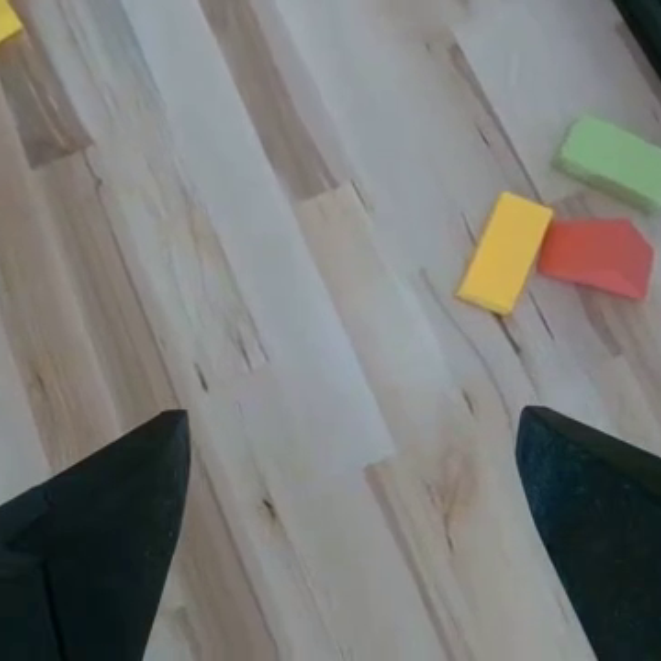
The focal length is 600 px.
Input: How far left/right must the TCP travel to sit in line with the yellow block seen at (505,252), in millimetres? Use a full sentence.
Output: The left/right displacement of the yellow block seen at (505,252) relative to the tool tip is 98 millimetres right.
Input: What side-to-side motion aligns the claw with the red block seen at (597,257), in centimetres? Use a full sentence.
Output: The sideways correction needed to align the end effector with the red block seen at (597,257) is 14.4 centimetres right.
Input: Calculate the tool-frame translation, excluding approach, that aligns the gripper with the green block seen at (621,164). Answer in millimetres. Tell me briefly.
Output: Move 163 millimetres right and 31 millimetres up.
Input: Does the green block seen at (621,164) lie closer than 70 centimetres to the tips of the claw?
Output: Yes.
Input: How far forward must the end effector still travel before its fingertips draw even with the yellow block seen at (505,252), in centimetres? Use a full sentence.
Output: In the gripper's forward direction, the gap from the tips to the yellow block seen at (505,252) measures 21.4 centimetres.
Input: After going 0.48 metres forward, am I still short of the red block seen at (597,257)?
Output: No.
